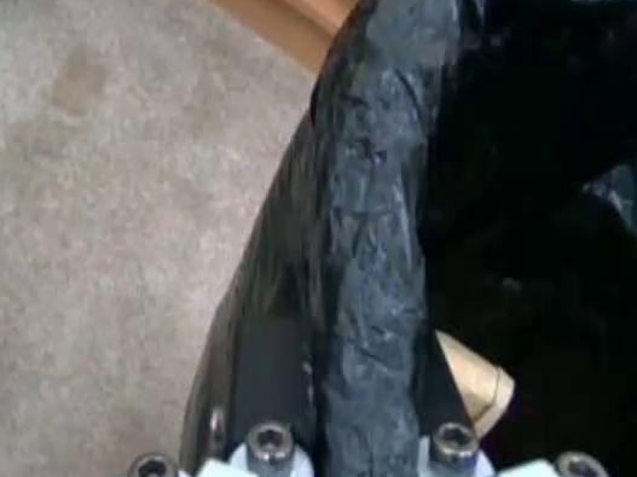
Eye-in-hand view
**Question:** What's the distance from my viewpoint to the spot at x=122, y=28? Use inches. Return JSON.
**Answer:** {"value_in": 27.5}

**Question:** Not the pixel distance, the real one: how far is the spot at x=125, y=203 from the spot at x=580, y=207? Use inches. Return JSON.
**Answer:** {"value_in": 17.7}

**Question:** Please tell me the depth of the spot at x=501, y=352 as seen from the camera. Use inches. Return JSON.
**Answer:** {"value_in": 9.4}

**Question:** The spot at x=41, y=232 and the spot at x=340, y=271: which is further from the camera? Return JSON.
**Answer:** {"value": "spot at x=41, y=232"}

**Question:** How far apart are the spot at x=501, y=352 and the spot at x=340, y=271 in real space, point to point? Use inches. Return JSON.
**Answer:** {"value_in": 6.4}

**Question:** Looking at this photo, is the spot at x=580, y=207 or the spot at x=125, y=203 farther from where the picture was taken? Return JSON.
**Answer:** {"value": "spot at x=125, y=203"}

**Question:** how far between the spot at x=122, y=28 and the spot at x=142, y=296
Use inches. Return JSON.
**Answer:** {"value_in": 11.6}

**Question:** Distance from camera to the spot at x=142, y=296: does it exceed 9 in? Return JSON.
**Answer:** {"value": true}

